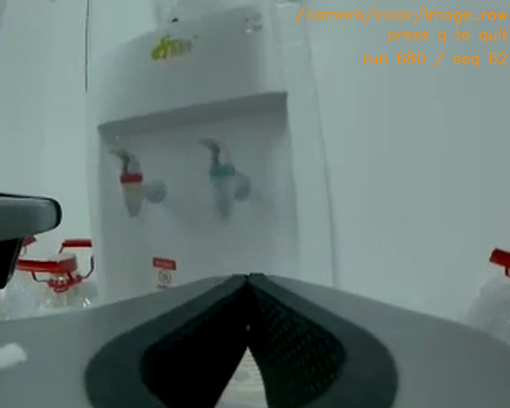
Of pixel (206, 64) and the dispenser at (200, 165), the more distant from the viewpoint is the dispenser at (200, 165).
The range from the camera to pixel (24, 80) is 62.9 centimetres.
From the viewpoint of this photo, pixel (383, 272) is 50.4 centimetres away.
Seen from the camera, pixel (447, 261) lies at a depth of 46.9 centimetres.
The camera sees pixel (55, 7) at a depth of 65.8 centimetres.
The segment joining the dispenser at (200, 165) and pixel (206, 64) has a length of 11.5 centimetres.
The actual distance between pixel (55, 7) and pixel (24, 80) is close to 35.5 centimetres.
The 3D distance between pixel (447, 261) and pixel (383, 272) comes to 13.8 centimetres.
